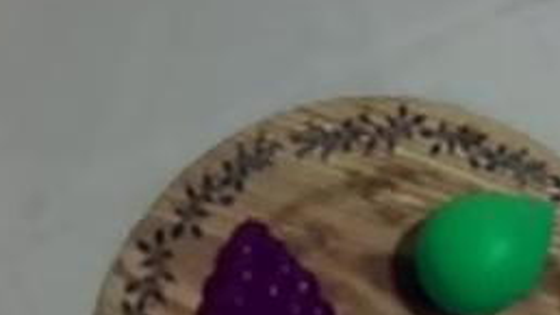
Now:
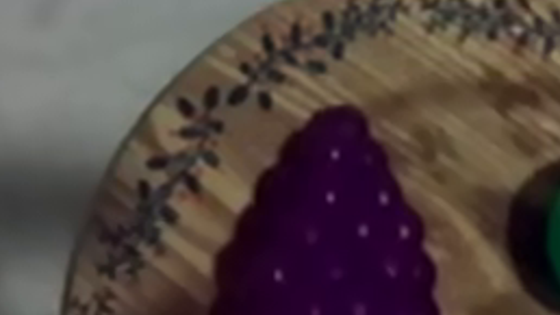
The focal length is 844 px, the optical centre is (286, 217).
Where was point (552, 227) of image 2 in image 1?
[416, 264]
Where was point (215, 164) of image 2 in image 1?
[172, 279]
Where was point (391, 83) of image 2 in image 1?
[282, 199]
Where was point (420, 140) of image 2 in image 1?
[312, 232]
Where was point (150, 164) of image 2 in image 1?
[127, 288]
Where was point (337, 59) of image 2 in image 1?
[240, 192]
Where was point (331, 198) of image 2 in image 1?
[248, 276]
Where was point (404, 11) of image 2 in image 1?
[280, 148]
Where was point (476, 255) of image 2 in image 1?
[371, 301]
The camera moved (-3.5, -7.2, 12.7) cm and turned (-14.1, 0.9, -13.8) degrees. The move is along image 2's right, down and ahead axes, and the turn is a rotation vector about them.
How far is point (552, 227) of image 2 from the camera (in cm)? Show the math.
In image 1: (416, 264)
Lens distortion: too large to triangulate
Estimated depth ≈ 31.4 cm
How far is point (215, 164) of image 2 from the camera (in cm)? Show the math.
In image 1: (172, 279)
Lens distortion: small
Corrected for the turn = (172, 279) rotated by (14.1, -0.9, 13.8) degrees = (170, 40)
Shift in y = 40 - 164 = -124 px
Pixels from centre = 40 - 217 = -177 px
Depth = (focal length · move down - pixels from centre · move ahead) / shift = (844 · (-7.2) - (-177) · 12.7) / (-124) = (-6076.8 - (-2247.9)) / (-124) = -3828.9 / (-124) = 30.9 cm
